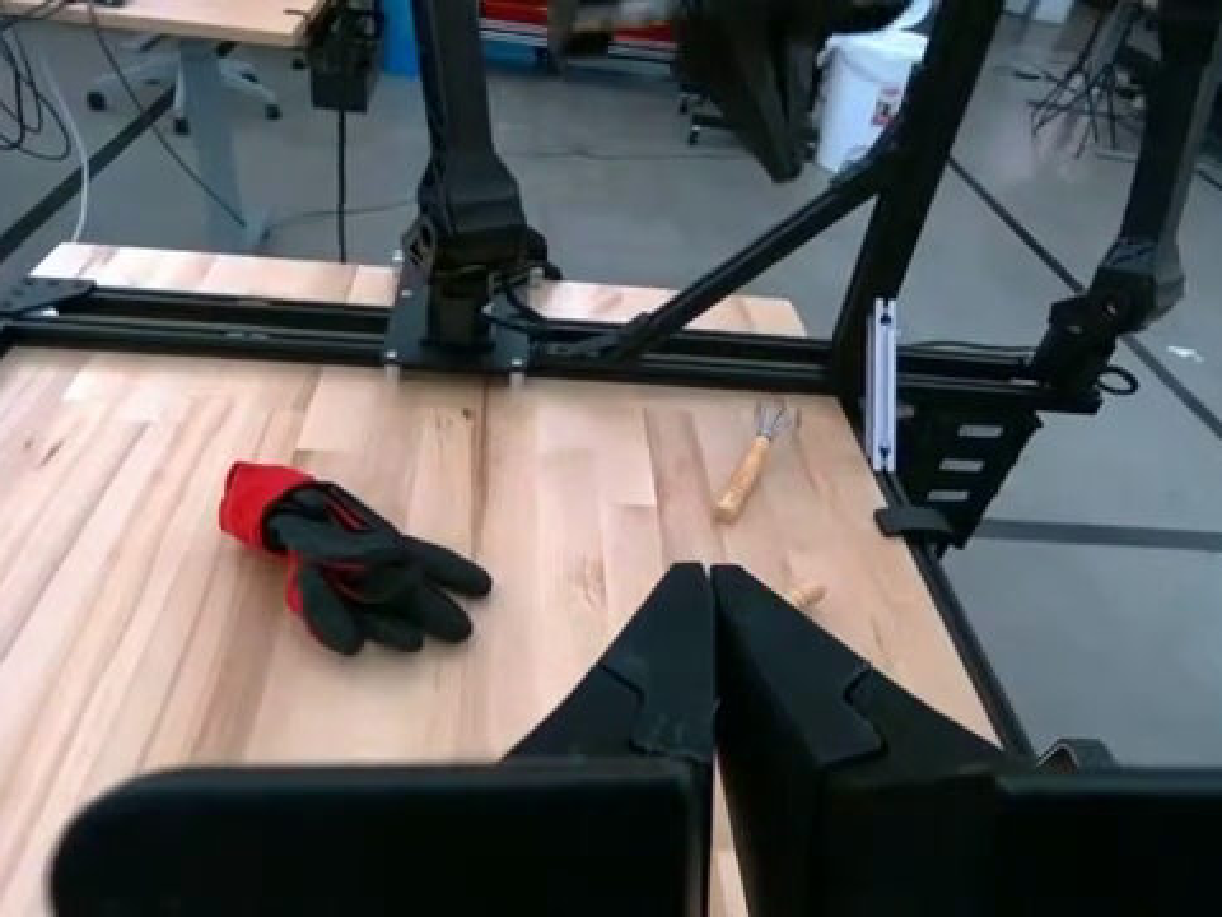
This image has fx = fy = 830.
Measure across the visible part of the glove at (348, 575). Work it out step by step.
Physical size ≈ 17.9 cm
Opposite edges: (222, 504), (463, 641)
Size in pixels = √((463 − 222)² + (641 − 504)²) = 277 px
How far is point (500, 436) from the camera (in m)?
0.68
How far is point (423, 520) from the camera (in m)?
0.59
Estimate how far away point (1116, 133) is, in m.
5.03
